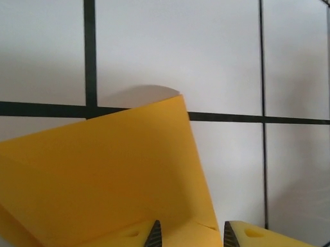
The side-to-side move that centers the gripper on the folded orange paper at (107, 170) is 2.6 cm left.
